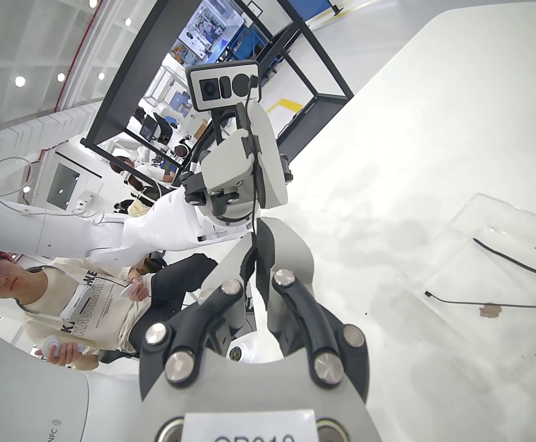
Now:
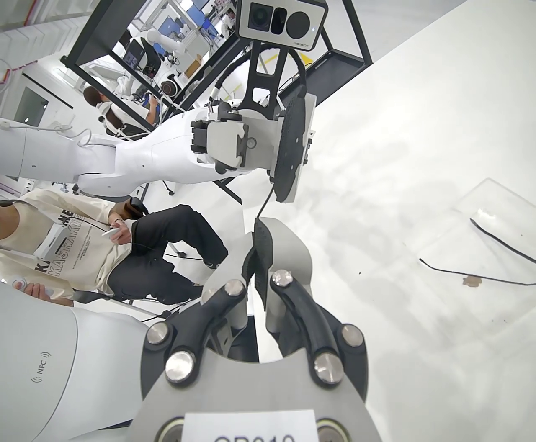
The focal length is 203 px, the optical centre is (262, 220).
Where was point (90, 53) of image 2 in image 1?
[106, 133]
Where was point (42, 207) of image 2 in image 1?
[69, 270]
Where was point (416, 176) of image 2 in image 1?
[408, 200]
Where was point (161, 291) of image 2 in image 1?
hidden
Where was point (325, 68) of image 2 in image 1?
[313, 111]
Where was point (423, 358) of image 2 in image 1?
[446, 413]
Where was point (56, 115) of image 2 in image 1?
[87, 184]
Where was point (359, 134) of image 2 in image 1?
[346, 166]
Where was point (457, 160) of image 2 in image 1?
[446, 176]
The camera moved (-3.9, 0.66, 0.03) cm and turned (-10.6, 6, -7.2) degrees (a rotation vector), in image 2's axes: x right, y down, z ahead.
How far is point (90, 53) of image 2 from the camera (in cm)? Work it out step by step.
In image 1: (106, 133)
Lens distortion: too large to triangulate
Depth ≈ 52.5 cm
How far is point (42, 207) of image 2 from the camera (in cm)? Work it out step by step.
In image 1: (69, 270)
Lens distortion: too large to triangulate
Depth ≈ 62.3 cm
